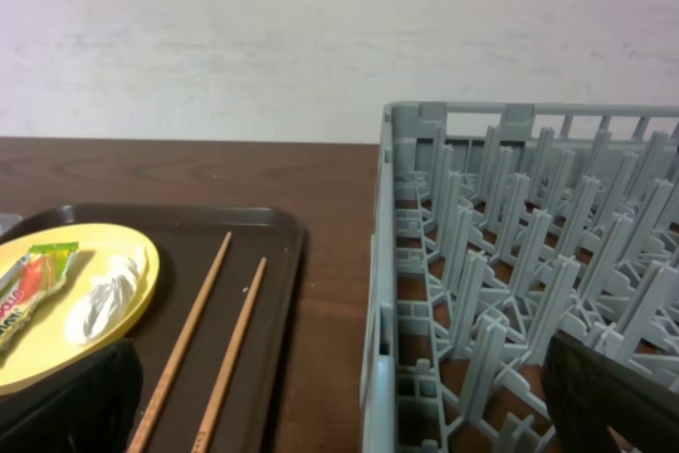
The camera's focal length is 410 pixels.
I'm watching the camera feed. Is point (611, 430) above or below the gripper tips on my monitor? below
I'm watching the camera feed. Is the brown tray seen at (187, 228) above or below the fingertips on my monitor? above
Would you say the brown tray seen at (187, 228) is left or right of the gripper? left
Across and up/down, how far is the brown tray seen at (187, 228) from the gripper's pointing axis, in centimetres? left by 15.3cm; down by 10.9cm
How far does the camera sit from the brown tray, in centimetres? 42.4cm
